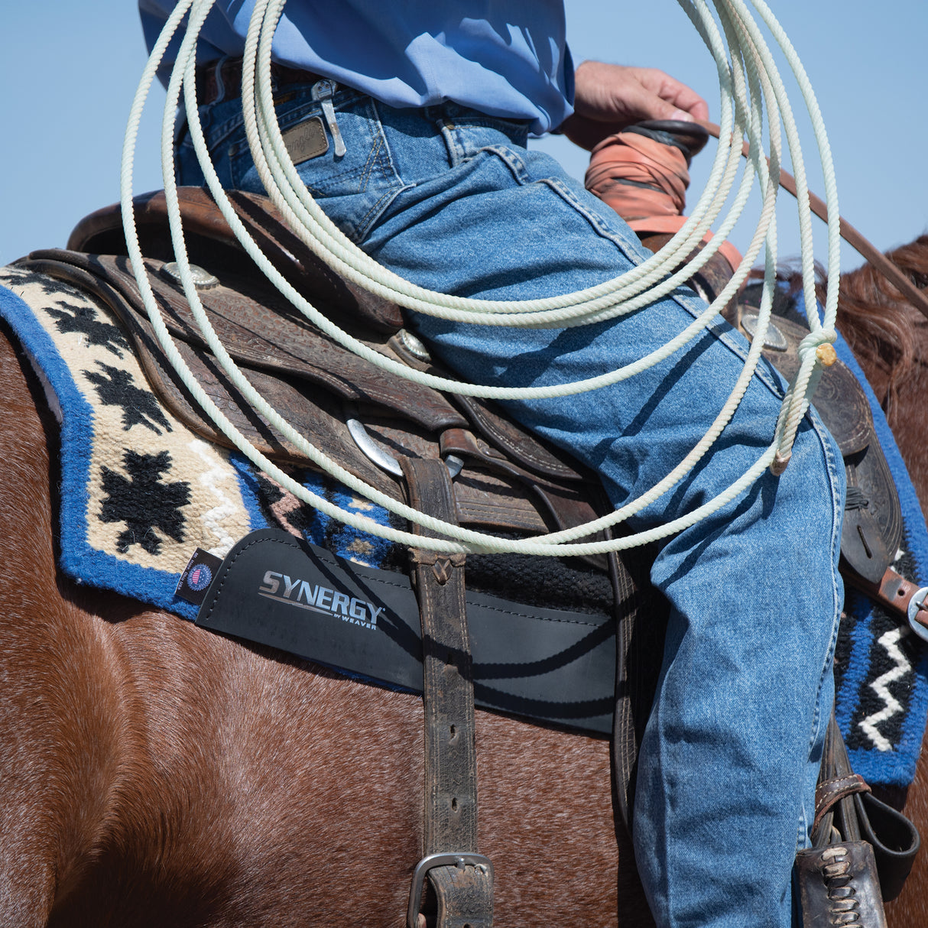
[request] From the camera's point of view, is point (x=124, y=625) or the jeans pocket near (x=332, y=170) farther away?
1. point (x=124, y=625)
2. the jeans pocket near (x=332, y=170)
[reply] 2
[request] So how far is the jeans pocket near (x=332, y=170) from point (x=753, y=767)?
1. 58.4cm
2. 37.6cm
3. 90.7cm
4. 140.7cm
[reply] 1
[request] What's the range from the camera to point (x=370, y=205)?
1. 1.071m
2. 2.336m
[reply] 1
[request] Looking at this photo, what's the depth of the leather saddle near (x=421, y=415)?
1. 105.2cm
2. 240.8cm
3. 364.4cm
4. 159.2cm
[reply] 1
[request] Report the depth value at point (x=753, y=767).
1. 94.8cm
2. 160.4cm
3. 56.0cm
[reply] 1
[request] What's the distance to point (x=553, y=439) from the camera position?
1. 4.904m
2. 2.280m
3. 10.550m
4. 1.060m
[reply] 4
